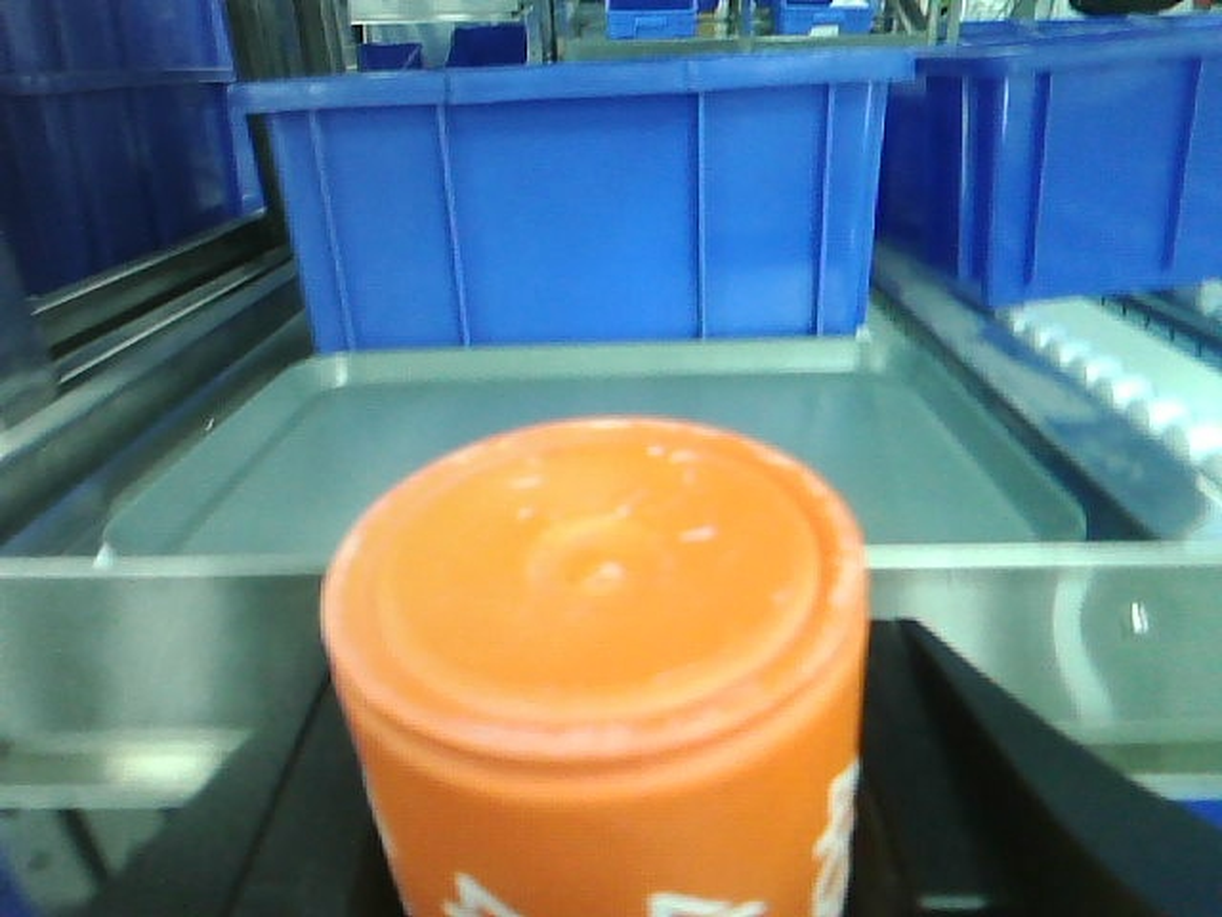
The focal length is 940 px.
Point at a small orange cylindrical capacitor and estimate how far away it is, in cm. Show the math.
Location: (600, 648)
Opposite edges: (333, 667), (863, 667)
Size in pixels = 863 - 333 = 530 px
Physical size ≈ 4.3 cm
Distance from the camera = focal length × physical size / size in pixels = 940 × 4.3 / 530 = 7.6 cm
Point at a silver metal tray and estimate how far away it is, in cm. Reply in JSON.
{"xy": [573, 386], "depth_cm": 52.8}
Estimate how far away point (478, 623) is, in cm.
7.7
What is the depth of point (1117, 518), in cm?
33.5
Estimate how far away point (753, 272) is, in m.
0.539
